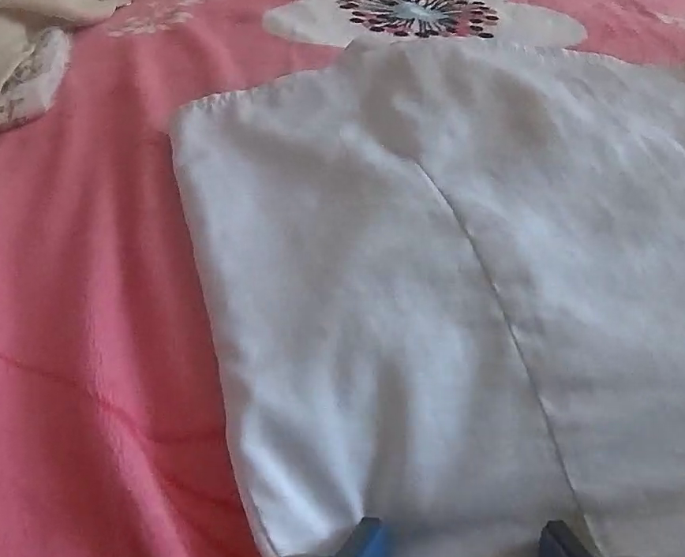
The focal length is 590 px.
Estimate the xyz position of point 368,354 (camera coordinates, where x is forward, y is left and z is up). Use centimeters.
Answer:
(18.1, -0.8, -2.3)

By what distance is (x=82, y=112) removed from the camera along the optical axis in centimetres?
33.9

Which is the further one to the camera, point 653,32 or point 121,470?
point 653,32

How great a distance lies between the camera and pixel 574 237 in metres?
0.216

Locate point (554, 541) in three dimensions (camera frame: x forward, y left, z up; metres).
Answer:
(0.118, -0.047, -0.059)

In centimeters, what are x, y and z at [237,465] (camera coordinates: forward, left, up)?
(15.8, 3.1, -5.1)

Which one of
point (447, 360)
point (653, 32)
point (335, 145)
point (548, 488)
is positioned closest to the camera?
point (548, 488)

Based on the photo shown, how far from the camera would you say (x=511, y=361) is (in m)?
0.176

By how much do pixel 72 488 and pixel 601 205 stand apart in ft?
0.736

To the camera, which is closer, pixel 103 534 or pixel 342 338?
pixel 103 534

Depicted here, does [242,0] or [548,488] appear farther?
[242,0]

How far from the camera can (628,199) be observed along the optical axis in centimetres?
23.3

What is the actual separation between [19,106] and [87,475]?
0.290 meters

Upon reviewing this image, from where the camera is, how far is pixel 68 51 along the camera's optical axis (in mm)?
427

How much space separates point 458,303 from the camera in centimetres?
19.4

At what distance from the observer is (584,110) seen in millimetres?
279

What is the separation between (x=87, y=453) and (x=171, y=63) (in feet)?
0.951

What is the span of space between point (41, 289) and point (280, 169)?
0.372 ft

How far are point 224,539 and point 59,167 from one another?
9.14 inches

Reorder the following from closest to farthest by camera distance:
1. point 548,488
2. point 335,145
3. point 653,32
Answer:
point 548,488 < point 335,145 < point 653,32

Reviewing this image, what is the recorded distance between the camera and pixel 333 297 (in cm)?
19.9

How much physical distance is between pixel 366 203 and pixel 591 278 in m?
0.090

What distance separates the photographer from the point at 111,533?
149 mm
